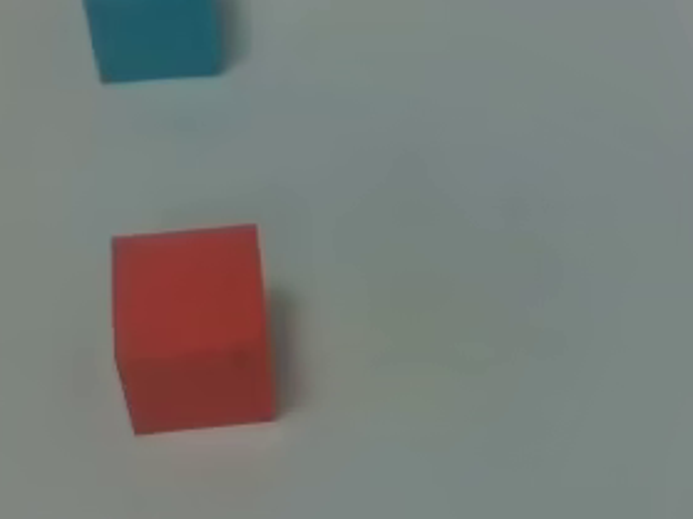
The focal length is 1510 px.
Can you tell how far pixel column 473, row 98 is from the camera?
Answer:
about 50.0 cm
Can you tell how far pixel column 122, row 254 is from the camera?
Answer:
about 40.0 cm
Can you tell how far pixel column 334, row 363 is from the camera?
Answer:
about 43.0 cm
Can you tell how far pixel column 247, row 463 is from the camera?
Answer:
about 40.9 cm
